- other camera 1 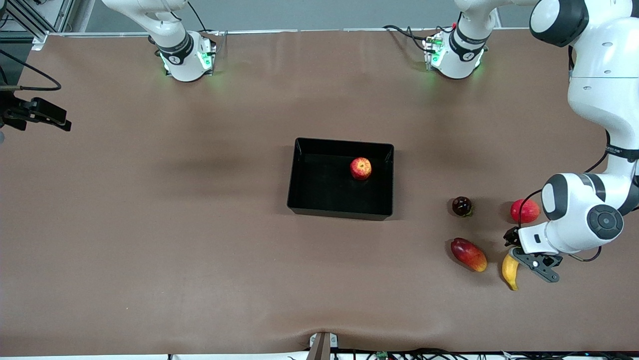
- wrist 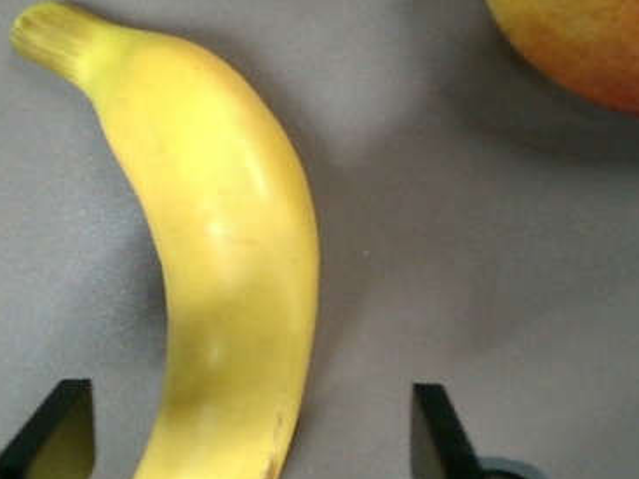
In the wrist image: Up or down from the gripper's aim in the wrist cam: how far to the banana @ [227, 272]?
42 mm up relative to the gripper axis.

